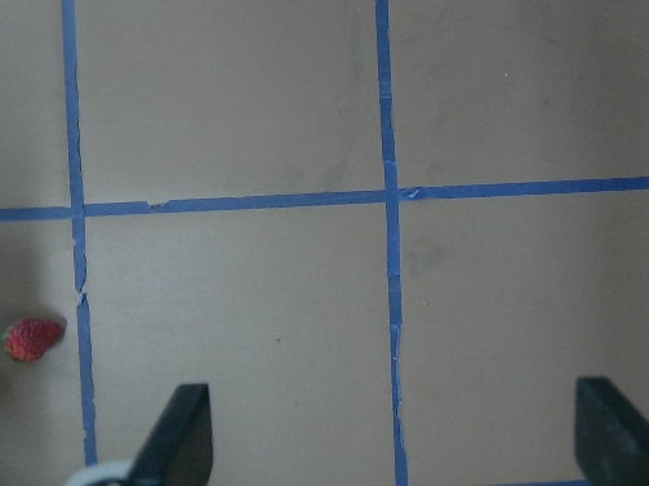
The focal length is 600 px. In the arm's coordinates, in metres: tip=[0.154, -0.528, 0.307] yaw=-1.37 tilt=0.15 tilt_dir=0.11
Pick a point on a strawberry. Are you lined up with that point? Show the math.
Strawberry: pixel (30, 337)
Spot straight below the gripper: (359, 273)
Error right in the picture ≈ -0.244 m
Error up in the picture ≈ -0.038 m
Picture right, in the arm's axes = (cos(yaw), sin(yaw)) = (cos(-1.37), sin(-1.37)) = (0.199, -0.980)
Picture up, in the arm's axes = (-sin(yaw), cos(yaw)) = (0.980, 0.199)
Move = error right * picture right + error up * picture up = -0.244 * (0.199, -0.980) + (-0.038) * (0.980, 0.199) = (-0.086, 0.232) m
New position = tip + move = (0.154, -0.528) + (-0.086, 0.232) = (0.068, -0.296) m
Length of the move = sqrt((-0.086)^2 + 0.232^2) = 0.247 m
Lined up (within 0.02 m)? 0.247 >= 0.02, so no
